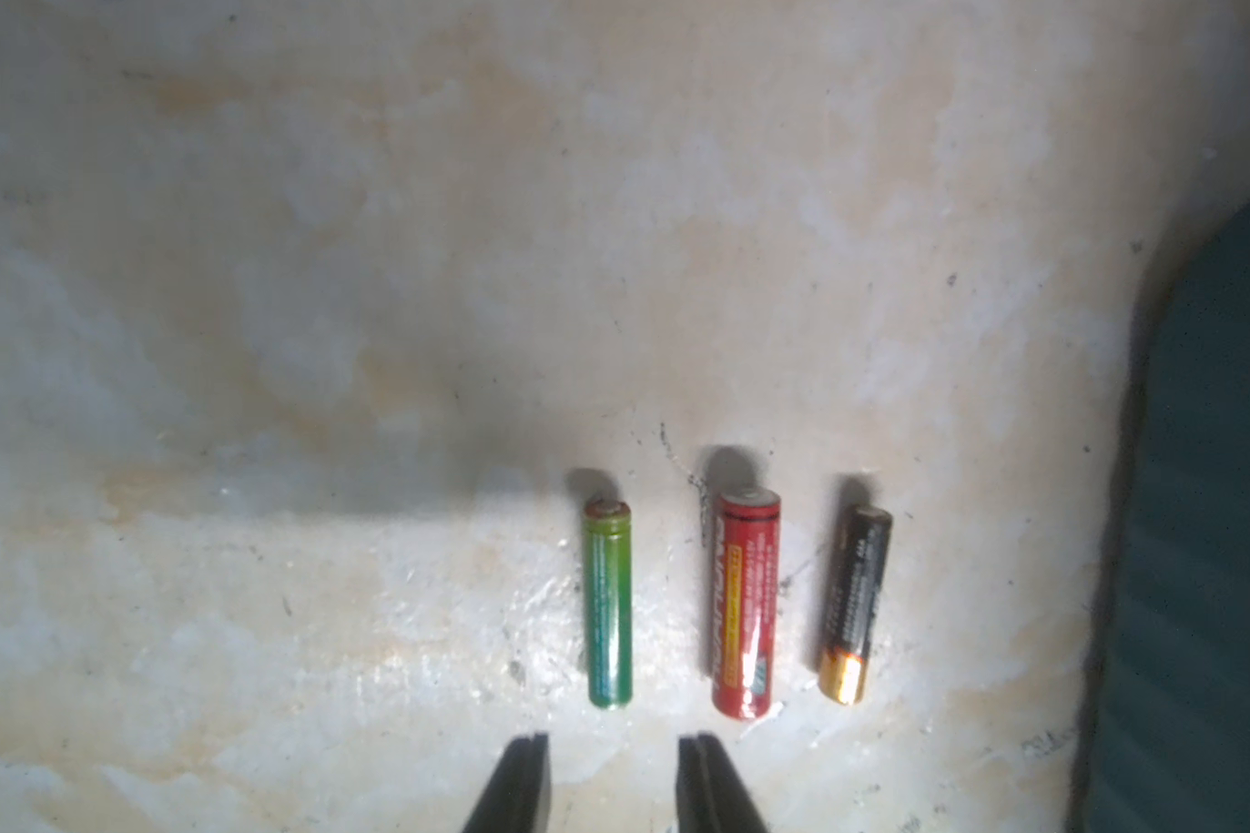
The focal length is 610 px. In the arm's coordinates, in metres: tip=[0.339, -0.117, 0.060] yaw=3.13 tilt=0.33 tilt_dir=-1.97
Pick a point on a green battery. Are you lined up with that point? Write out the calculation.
Green battery: at (605, 513)
Where the gripper would land: (607, 637)
Offset right in the picture ≈ 0.000 m
Offset up in the picture ≈ 0.026 m
Picture right, in the arm's axes = (cos(yaw), sin(yaw)) = (cos(3.13), sin(3.13)) = (-1.000, 0.012)
Picture up, in the arm's axes = (-sin(yaw), cos(yaw)) = (-0.012, -1.000)
Move = offset right · picture right + offset up · picture up = 0.000 · (-1.000, 0.012) + 0.026 · (-0.012, -1.000) = (0.000, -0.026) m
New position = tip + move = (0.339, -0.117) + (0.000, -0.026) = (0.339, -0.143) m
Distance to move = √(0.000² + (-0.026)²) = 0.026 m
Lined up (within 0.02 m)? 0.026 ≥ 0.02, so no
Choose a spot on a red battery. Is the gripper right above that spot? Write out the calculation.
Red battery: at (745, 551)
Where the gripper would land: (607, 637)
Offset right in the picture ≈ 0.028 m
Offset up in the picture ≈ 0.018 m
Picture right, in the arm's axes = (cos(yaw), sin(yaw)) = (cos(3.13), sin(3.13)) = (-1.000, 0.012)
Picture up, in the arm's axes = (-sin(yaw), cos(yaw)) = (-0.012, -1.000)
Move = offset right · picture right + offset up · picture up = 0.028 · (-1.000, 0.012) + 0.018 · (-0.012, -1.000) = (-0.028, -0.018) m
New position = tip + move = (0.339, -0.117) + (-0.028, -0.018) = (0.311, -0.135) m
Distance to move = √((-0.028)² + (-0.018)²) = 0.033 m
Lined up (within 0.02 m)? 0.033 ≥ 0.02, so no
